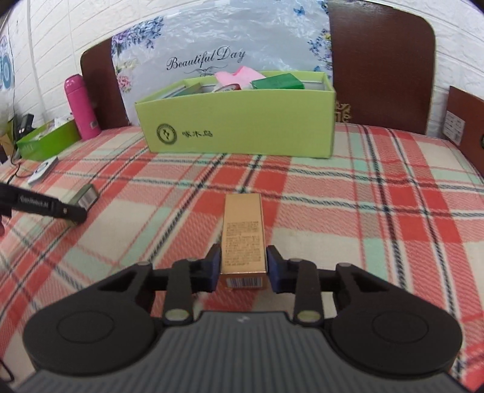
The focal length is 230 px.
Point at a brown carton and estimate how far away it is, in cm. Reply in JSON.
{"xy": [244, 267], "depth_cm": 12.1}
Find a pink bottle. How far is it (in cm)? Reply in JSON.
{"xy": [76, 92], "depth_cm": 43.1}
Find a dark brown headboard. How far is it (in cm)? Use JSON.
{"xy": [384, 48], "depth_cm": 27.0}
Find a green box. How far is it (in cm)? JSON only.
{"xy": [276, 121], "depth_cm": 25.9}
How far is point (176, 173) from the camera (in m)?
0.284
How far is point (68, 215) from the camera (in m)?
0.178
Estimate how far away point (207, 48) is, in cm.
36.3
